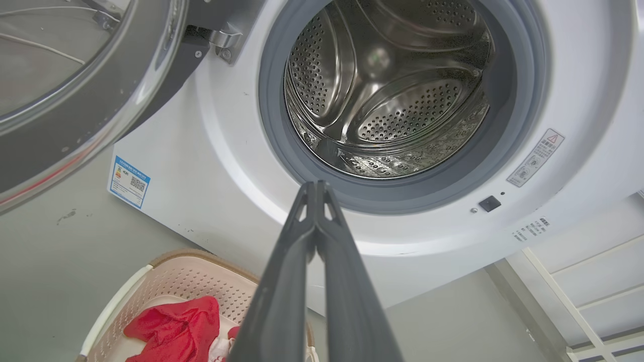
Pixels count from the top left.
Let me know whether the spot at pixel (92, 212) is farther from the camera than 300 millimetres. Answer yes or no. Yes.
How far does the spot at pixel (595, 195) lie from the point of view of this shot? The depth is 303 millimetres.
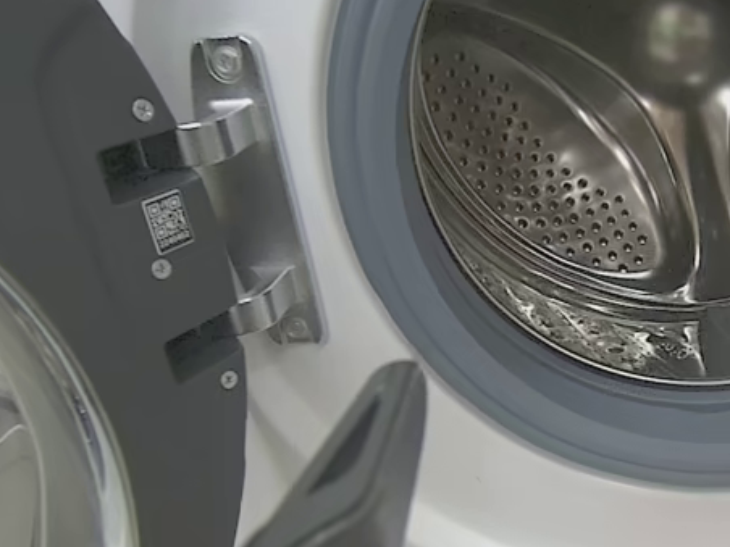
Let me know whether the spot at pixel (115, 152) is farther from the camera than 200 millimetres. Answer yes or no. Yes.
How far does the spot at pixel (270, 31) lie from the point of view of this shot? The depth is 357 millimetres.
